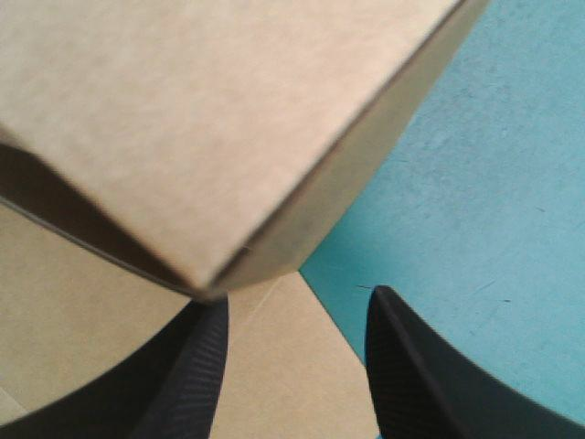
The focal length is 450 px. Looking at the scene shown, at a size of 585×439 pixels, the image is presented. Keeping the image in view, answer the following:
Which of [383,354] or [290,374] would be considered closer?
[383,354]

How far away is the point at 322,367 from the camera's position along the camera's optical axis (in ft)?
0.86

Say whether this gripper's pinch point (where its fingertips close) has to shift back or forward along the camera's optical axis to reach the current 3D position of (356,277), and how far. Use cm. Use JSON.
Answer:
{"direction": "forward", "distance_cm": 14.4}

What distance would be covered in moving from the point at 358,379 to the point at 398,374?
0.610 ft

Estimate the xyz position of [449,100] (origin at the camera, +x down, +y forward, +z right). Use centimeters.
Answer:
(-5.7, 26.4, 9.2)

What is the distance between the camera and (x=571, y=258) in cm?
25.5

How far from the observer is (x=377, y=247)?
26.5 centimetres

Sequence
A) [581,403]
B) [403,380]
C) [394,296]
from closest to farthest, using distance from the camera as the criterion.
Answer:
[403,380]
[394,296]
[581,403]

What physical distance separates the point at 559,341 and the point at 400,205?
0.12 meters

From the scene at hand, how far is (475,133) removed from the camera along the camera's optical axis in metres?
0.26

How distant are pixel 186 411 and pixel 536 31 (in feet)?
0.90

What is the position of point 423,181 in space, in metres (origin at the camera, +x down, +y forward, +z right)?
(-0.010, 0.264, 0.077)

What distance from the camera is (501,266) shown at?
259mm

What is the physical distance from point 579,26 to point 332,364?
23.9 centimetres

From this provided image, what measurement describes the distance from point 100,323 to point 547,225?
27.0 centimetres

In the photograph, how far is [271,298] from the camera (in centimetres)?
26.8

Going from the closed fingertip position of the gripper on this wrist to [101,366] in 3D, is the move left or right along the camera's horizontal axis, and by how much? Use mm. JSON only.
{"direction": "left", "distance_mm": 118}

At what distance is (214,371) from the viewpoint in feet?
0.35

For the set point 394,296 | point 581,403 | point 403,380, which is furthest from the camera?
point 581,403

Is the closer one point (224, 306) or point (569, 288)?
point (224, 306)

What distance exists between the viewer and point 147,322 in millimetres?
276

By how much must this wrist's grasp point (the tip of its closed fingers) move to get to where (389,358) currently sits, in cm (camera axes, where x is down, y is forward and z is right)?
(0.2, -2.5, 2.0)

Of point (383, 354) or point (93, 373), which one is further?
point (93, 373)

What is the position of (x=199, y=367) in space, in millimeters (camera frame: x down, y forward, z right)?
(34, 92, -19)

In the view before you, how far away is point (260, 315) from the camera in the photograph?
0.27m

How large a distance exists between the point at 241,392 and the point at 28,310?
143 millimetres

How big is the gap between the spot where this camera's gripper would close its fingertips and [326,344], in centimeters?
15.2
